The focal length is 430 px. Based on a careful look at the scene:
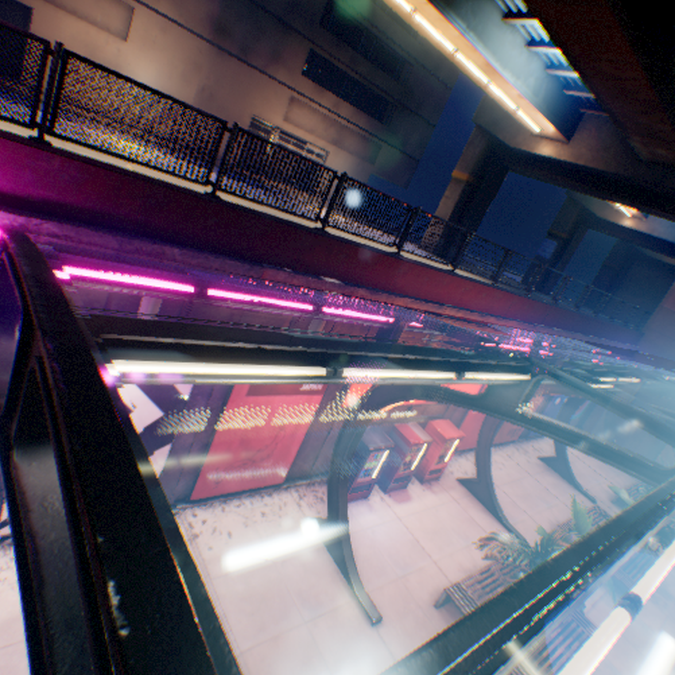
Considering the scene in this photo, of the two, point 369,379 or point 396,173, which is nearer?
point 369,379

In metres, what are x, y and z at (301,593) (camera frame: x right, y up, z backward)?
(-0.78, -5.58, -9.82)

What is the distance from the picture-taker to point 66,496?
1.75 meters

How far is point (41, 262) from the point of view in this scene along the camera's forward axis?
396 cm

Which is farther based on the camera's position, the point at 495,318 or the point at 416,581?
the point at 495,318

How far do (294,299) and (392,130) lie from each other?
29.7 metres

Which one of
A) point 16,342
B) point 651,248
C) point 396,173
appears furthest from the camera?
point 396,173

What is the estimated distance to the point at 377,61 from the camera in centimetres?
2990

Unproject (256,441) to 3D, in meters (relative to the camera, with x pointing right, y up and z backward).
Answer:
(-1.95, -2.49, -10.72)

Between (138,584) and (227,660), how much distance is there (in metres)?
0.35

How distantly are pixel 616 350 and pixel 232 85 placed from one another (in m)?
25.1

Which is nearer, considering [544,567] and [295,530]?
[544,567]

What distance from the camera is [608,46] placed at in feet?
33.5

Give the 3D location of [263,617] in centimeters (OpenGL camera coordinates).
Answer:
(-147, -558, -904)

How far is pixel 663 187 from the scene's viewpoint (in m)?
16.6

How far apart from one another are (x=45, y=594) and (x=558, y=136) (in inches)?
913

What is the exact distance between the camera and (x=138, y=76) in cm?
2246

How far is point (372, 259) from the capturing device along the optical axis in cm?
990

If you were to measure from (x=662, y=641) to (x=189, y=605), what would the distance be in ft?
57.5

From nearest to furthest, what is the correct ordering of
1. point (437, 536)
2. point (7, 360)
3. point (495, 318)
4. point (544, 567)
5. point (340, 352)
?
point (544, 567)
point (340, 352)
point (7, 360)
point (437, 536)
point (495, 318)

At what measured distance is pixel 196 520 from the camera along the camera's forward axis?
10.4 metres

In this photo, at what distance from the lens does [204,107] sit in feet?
81.7

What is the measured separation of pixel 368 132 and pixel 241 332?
31872mm
